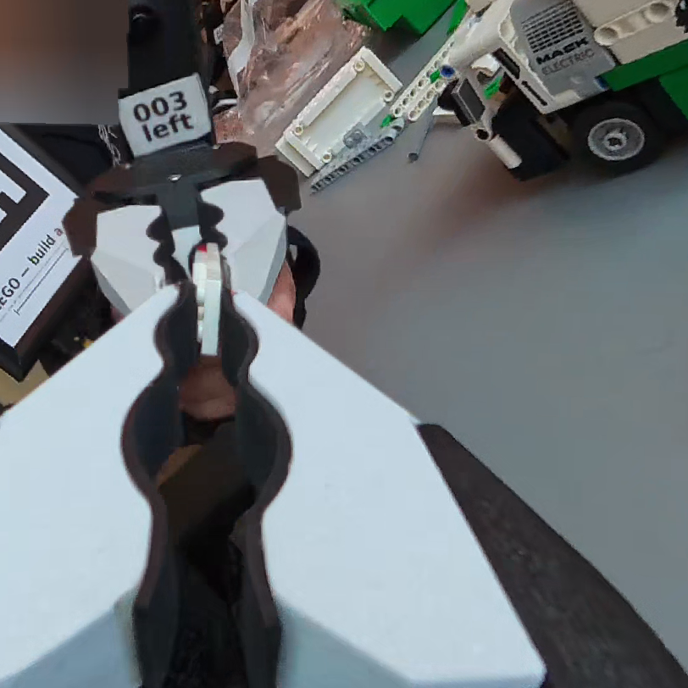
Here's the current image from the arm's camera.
From the lens, the surface at column 65, row 647 is about 6.1 cm away.
The distance of the surface at column 560, row 330 from the surface at column 427, row 640 is about 19.4 cm.
The range from the camera to the surface at column 363, row 119 is 55.1 cm.
Of the surface at column 427, row 640 and the surface at column 549, row 174, the more remote from the camera is the surface at column 549, row 174.
